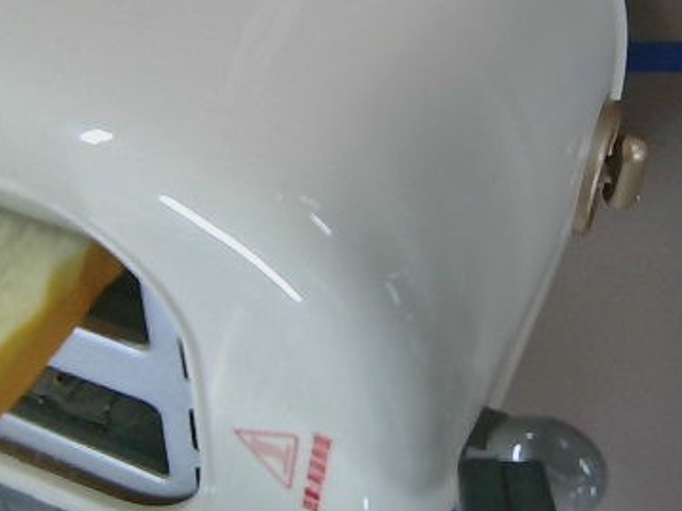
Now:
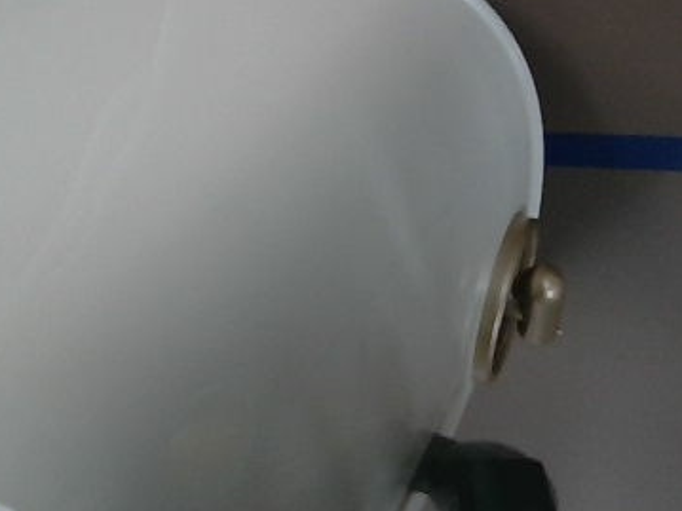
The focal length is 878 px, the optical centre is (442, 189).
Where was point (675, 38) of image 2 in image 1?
out of view
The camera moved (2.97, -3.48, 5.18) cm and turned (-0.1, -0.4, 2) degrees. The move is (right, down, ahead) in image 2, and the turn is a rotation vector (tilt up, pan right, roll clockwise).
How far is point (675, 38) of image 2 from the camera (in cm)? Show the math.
Same point in image 1: out of view, so can't triangulate
Depth ~ 19.2 cm
